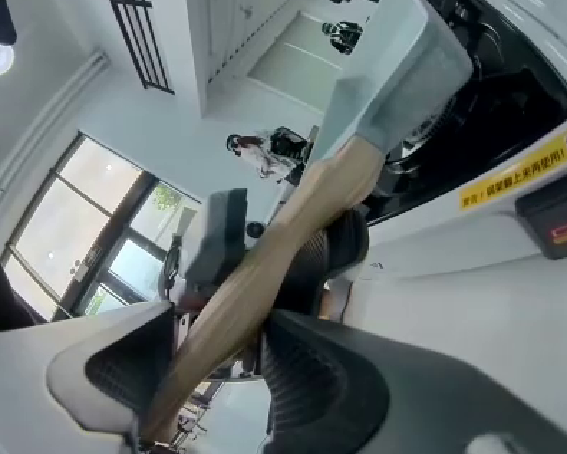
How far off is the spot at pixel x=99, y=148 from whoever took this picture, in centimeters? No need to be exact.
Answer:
262cm
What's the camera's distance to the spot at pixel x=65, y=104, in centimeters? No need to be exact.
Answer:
204cm
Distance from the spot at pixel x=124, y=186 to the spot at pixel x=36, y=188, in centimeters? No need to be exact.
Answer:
183cm
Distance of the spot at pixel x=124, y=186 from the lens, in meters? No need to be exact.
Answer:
2.71m
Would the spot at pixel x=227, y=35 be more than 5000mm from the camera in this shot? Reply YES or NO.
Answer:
NO
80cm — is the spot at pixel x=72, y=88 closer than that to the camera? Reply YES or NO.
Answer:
NO
